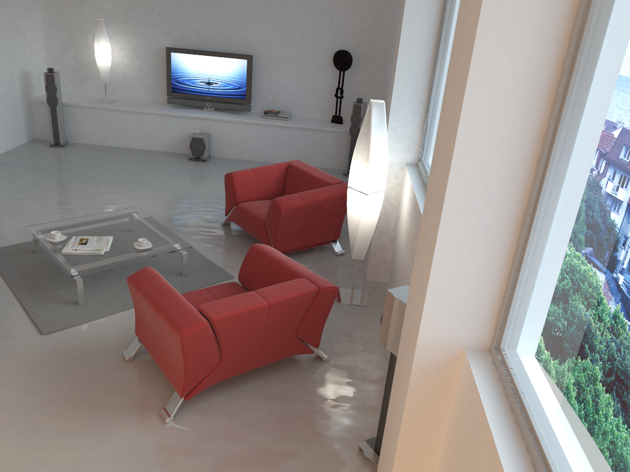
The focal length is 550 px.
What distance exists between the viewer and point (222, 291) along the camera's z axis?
4119 millimetres

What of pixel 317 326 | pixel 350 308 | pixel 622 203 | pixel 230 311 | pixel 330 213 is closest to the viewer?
pixel 622 203

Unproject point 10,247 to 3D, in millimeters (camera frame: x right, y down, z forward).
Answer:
(-2952, 110, 5294)

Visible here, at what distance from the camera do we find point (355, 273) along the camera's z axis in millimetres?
4893

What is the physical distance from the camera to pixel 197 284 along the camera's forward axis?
4949 mm

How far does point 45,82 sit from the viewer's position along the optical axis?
320 inches

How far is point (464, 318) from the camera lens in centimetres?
221

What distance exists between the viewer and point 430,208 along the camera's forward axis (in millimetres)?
2276

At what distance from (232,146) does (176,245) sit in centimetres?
398

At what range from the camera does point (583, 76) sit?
1.71 metres

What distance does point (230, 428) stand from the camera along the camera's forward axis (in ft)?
11.1

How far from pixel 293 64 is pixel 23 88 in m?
4.16

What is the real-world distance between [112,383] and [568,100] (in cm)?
322

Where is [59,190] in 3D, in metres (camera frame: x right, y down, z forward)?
(-3.19, -0.57, 6.83)

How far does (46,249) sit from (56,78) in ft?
14.9

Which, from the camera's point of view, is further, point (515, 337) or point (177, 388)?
point (177, 388)

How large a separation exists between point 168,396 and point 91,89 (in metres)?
7.06

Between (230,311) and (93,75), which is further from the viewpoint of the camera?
(93,75)

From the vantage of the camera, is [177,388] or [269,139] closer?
[177,388]

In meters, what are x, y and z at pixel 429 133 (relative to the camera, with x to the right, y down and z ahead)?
(0.95, -0.85, 4.52)

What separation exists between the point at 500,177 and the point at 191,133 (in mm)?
7312

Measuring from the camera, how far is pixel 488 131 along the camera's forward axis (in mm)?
1914

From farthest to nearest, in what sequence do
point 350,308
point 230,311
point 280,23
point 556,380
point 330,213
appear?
point 280,23, point 330,213, point 350,308, point 230,311, point 556,380
